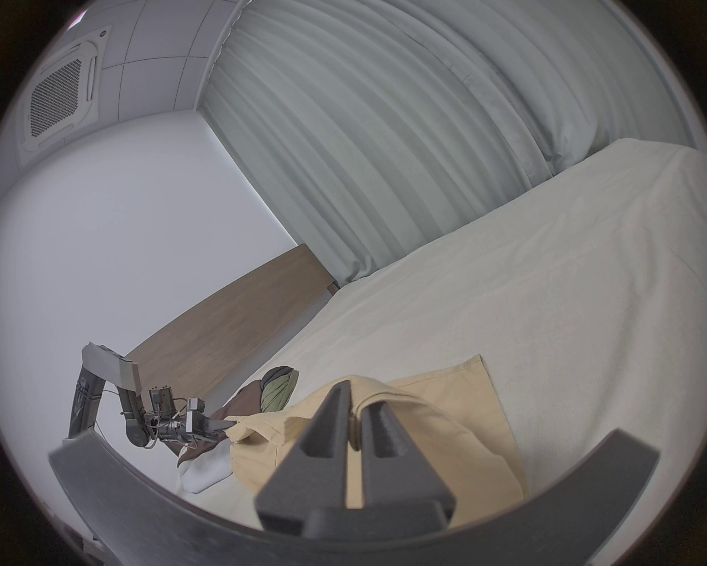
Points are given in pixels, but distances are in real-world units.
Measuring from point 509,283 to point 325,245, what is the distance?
1.176 m

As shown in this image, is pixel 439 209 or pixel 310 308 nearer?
pixel 439 209

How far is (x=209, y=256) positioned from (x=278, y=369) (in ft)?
3.052

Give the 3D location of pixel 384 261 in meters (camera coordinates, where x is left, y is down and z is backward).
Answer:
(-0.203, -0.147, -1.216)

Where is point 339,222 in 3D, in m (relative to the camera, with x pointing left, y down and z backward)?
(0.090, -0.409, -1.234)

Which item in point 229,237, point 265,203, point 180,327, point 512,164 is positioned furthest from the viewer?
point 265,203

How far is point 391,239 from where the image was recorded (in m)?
1.121

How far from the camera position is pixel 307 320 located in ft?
4.029

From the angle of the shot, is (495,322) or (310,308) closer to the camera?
(495,322)

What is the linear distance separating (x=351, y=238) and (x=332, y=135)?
2.138 feet

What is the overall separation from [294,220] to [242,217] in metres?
0.402

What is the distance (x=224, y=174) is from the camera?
125.3 centimetres

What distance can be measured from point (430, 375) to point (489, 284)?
0.226 m

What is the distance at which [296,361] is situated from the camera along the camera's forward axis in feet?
2.191

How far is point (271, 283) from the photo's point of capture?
1177mm

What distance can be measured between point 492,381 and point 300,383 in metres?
0.479

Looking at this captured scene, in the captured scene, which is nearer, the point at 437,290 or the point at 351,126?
the point at 437,290

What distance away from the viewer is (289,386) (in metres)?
0.487

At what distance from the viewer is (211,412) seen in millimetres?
681

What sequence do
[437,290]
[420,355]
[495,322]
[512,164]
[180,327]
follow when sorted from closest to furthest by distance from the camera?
[495,322] → [420,355] → [437,290] → [512,164] → [180,327]

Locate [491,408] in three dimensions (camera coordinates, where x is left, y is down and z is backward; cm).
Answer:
(-14.0, 12.5, -14.4)

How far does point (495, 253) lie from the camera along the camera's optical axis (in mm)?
414

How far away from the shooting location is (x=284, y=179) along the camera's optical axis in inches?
47.00
